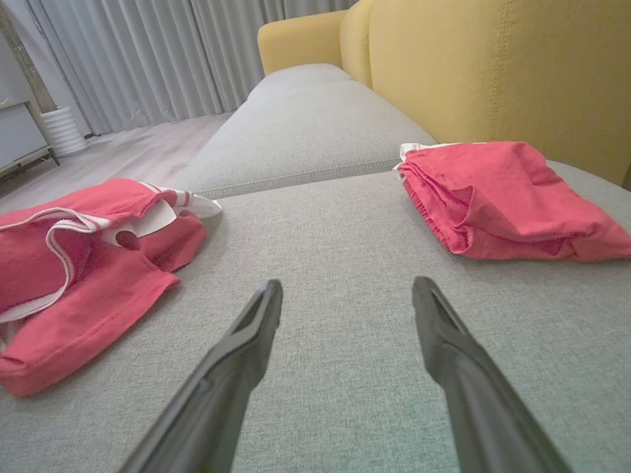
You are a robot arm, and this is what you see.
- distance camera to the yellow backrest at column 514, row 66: 47.3cm
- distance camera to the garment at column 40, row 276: 23.8cm
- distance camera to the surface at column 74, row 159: 290.5cm
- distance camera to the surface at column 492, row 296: 20.3cm
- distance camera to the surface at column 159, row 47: 342.1cm
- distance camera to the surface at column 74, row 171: 251.9cm
